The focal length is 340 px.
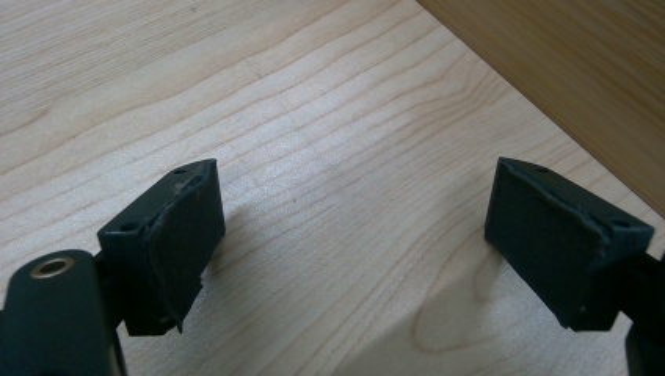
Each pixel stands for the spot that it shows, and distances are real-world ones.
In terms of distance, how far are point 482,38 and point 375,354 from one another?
112mm

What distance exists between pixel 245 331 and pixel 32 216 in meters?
0.07

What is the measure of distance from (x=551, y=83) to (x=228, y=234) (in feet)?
0.37

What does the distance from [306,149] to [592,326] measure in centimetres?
8.5

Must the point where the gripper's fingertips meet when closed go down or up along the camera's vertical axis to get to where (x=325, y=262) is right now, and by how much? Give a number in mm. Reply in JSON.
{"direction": "down", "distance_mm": 19}

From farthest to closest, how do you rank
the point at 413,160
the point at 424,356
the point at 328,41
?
the point at 328,41, the point at 413,160, the point at 424,356

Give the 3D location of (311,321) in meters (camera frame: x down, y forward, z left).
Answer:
(0.035, 0.090, 0.006)

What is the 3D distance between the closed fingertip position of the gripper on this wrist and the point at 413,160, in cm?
1.9

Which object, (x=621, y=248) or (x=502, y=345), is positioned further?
(x=502, y=345)

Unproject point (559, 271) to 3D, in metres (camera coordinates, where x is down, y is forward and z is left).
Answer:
(0.017, 0.071, -0.047)

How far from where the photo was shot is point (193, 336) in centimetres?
8.8

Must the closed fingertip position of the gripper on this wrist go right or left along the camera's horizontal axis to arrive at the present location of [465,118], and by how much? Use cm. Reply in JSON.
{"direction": "right", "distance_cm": 3.5}

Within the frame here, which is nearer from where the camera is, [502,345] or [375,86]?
[502,345]

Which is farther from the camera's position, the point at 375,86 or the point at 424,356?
the point at 375,86

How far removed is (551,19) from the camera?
0.325 feet

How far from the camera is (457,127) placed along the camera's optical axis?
115 millimetres

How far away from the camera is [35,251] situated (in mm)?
97

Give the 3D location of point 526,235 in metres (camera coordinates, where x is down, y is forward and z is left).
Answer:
(0.011, 0.079, -0.045)

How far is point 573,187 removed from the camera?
2.97 inches

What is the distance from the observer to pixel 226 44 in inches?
5.13

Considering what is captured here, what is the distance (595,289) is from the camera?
0.209 ft

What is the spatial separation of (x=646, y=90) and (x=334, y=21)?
0.10 m

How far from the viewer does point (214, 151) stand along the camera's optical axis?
0.364 ft

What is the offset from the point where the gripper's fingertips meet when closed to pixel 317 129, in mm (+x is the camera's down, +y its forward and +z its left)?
(-22, 3, 15)

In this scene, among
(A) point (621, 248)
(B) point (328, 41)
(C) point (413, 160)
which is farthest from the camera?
(B) point (328, 41)

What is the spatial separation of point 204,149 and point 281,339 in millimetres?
64

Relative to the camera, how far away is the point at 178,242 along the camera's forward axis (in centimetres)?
6.8
